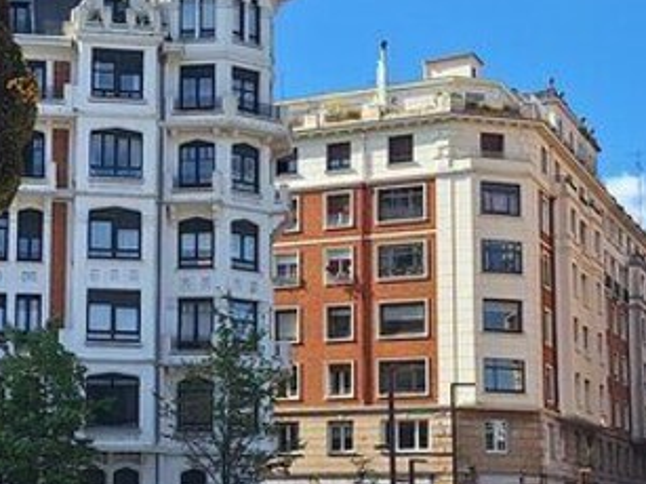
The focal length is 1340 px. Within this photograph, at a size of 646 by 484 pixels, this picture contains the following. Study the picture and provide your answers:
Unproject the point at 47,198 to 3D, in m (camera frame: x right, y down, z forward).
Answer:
(-10.35, -1.65, 49.85)

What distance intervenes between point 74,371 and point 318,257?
24771 millimetres

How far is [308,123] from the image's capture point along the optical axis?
227 ft

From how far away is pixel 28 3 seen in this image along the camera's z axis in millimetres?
52267

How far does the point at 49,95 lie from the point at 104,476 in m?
14.6

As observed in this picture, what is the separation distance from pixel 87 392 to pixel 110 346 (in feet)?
6.41

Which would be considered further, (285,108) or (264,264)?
(285,108)

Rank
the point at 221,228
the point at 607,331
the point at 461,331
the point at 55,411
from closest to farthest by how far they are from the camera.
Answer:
the point at 55,411 < the point at 221,228 < the point at 461,331 < the point at 607,331

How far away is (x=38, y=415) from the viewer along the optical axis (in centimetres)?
4220

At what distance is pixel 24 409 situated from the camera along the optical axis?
42148 millimetres

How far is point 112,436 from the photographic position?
48.2 meters

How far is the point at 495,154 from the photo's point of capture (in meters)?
65.5

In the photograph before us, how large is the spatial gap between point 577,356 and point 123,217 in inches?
1188

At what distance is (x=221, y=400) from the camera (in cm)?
4593

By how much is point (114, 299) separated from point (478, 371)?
64.1ft

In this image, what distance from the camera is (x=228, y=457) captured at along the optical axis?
4563 cm

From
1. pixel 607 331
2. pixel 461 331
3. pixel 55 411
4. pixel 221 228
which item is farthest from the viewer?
pixel 607 331

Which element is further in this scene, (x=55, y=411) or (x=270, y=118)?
(x=270, y=118)

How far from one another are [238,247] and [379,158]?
1664 cm

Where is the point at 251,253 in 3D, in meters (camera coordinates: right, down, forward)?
(-2.78, 0.45, 51.93)

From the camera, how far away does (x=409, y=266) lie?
64604 mm

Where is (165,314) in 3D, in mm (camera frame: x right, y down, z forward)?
(-5914, 2715, 50049)
